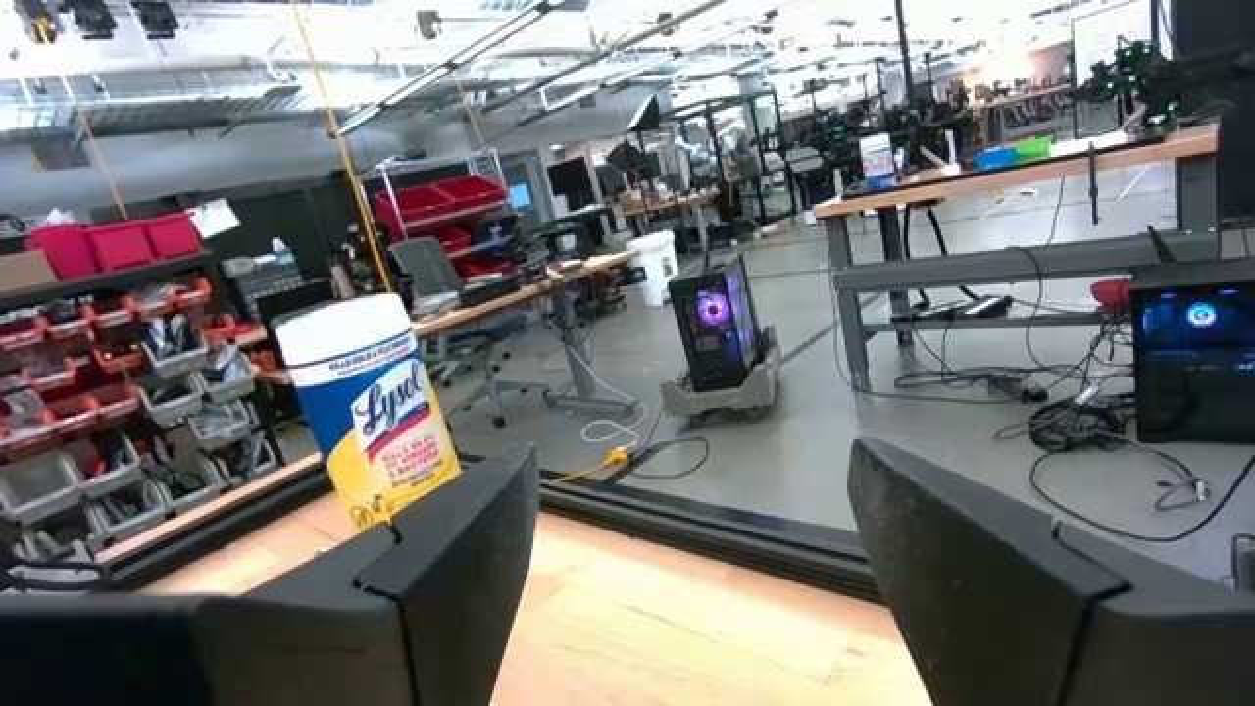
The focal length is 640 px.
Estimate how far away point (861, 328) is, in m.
2.568
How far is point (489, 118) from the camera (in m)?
4.790
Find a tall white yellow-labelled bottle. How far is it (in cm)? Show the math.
Pixel: (346, 344)
Opposite edges: (312, 429), (429, 384)
Size in the image = √((429 − 312)² + (429 − 384)²) = 125 px
Physical size ≈ 9.8 cm
Depth = focal length × physical size / size in the image = 640 × 9.8 / 125 = 50.2 cm
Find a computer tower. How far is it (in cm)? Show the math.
Pixel: (712, 301)
Opposite edges: (705, 273), (733, 388)
Size in the image = √((733 − 705)² + (388 − 273)²) = 118 px
Physical size ≈ 47.9 cm
Depth = focal length × physical size / size in the image = 640 × 47.9 / 118 = 259.8 cm
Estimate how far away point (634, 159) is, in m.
4.610
